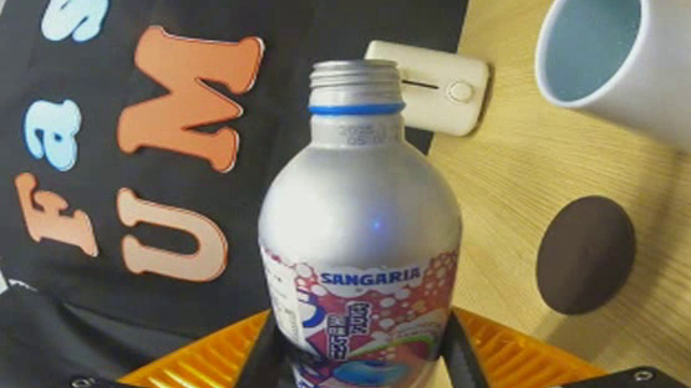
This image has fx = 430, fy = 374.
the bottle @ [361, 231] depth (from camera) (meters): 0.103
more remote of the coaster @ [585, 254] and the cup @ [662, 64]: coaster
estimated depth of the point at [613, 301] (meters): 0.172
